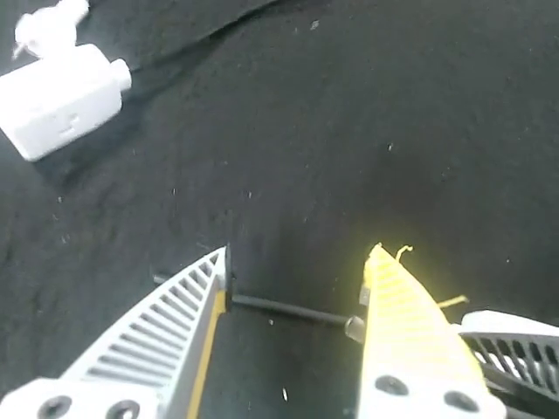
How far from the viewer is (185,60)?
0.726 feet

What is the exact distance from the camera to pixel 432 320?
9.2 cm

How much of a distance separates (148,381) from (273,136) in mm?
152

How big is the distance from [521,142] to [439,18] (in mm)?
94

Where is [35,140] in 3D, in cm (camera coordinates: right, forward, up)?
(-10.2, 17.5, 2.7)

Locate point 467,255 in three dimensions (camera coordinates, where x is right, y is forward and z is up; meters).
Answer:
(0.099, 0.200, -0.026)

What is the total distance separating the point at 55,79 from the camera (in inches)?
6.72

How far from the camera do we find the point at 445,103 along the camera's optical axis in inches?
9.14

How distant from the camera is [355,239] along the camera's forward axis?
0.195 metres

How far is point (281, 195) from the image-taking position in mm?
199

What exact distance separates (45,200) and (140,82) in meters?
0.077

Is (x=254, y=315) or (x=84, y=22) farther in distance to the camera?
(x=84, y=22)

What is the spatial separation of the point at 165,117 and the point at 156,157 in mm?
24

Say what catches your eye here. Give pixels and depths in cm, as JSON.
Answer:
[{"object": "black tabletop", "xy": [368, 104], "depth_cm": 22.6}, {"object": "thin black lead", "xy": [288, 311], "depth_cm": 17.9}, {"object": "white connector block", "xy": [61, 87], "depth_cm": 17.0}]

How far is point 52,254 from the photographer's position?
17.6 cm

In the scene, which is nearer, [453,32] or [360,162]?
[360,162]

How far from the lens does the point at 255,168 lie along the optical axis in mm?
202

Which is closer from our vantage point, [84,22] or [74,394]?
[74,394]
